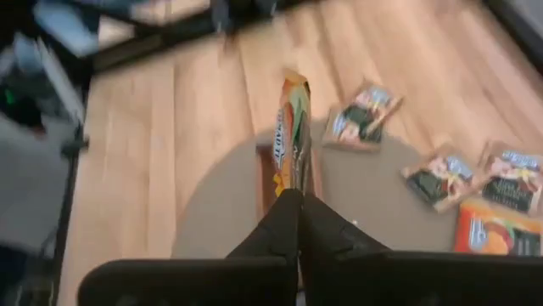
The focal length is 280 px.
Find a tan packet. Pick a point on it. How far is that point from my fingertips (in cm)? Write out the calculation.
Where the fingertips would meet: pixel (295, 201), depth ≈ 10.9 cm
Tan packet: pixel (442, 178), depth ≈ 32.6 cm
Forward = object depth - fingertip depth = 32.6 - 10.9 = 21.7 cm
Right of the fingertips ≈ 19.7 cm
Down from the fingertips ≈ 1.1 cm
Distance = √(forward² + right² + down²) = √(21.7² + 19.7² + 1.1²) = 29.3 cm
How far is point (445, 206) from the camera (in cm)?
31.3
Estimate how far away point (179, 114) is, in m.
0.481
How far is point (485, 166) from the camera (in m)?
0.322
